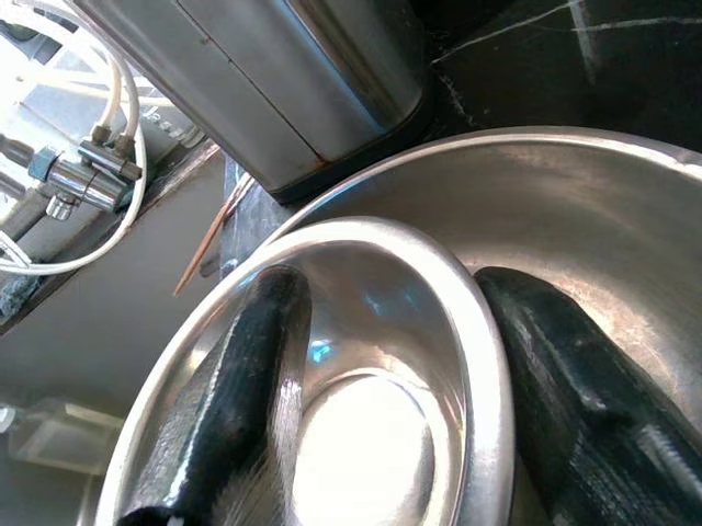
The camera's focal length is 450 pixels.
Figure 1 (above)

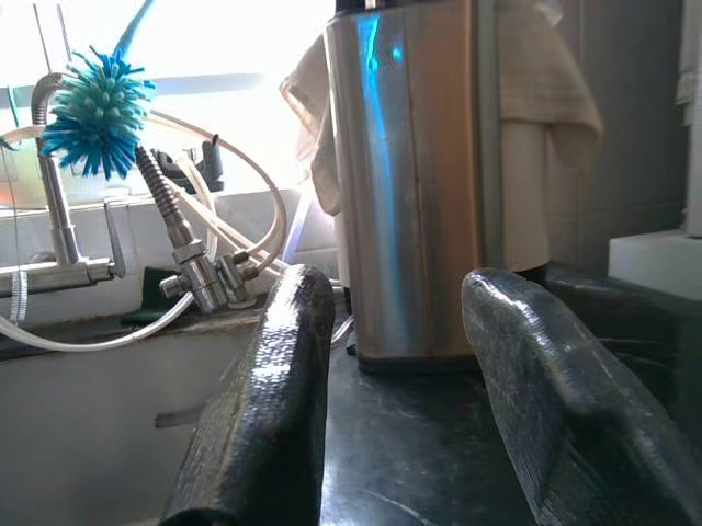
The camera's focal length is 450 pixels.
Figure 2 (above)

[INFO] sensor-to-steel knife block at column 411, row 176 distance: 283 mm
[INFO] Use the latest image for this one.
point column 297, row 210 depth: 481 mm
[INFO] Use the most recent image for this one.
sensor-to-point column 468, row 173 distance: 282 mm
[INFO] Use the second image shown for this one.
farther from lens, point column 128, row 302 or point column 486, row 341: point column 128, row 302
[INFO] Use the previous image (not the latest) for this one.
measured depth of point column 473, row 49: 228 mm
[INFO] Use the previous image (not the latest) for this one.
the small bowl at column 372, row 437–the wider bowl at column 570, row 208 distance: 85 mm
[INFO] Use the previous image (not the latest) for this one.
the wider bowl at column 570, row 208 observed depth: 121 mm
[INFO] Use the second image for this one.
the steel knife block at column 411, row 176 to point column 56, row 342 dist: 382 mm
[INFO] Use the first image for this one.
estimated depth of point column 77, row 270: 466 mm
